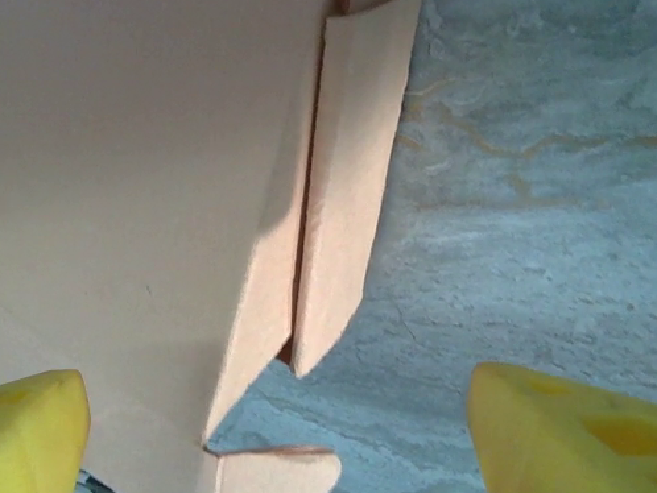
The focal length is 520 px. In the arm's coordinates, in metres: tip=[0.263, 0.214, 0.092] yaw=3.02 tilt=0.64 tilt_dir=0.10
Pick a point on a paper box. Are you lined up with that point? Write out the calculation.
Paper box: pixel (131, 206)
Spot straight below the gripper: (435, 198)
Error right in the image ≈ -0.048 m
Error up in the image ≈ 0.016 m
Image right, in the arm's axes = (cos(yaw), sin(yaw)) = (cos(3.02), sin(3.02)) = (-0.993, 0.121)
Image up, in the arm's axes = (-sin(yaw), cos(yaw)) = (-0.121, -0.993)
Move = error right * image right + error up * image up = -0.048 * (-0.993, 0.121) + 0.016 * (-0.121, -0.993) = (0.046, -0.022) m
New position = tip + move = (0.263, 0.214) + (0.046, -0.022) = (0.309, 0.192) m
Distance to move = sqrt(0.046^2 + (-0.022)^2) = 0.051 m
Lined up (within 0.02 m)? 0.051 >= 0.02, so no
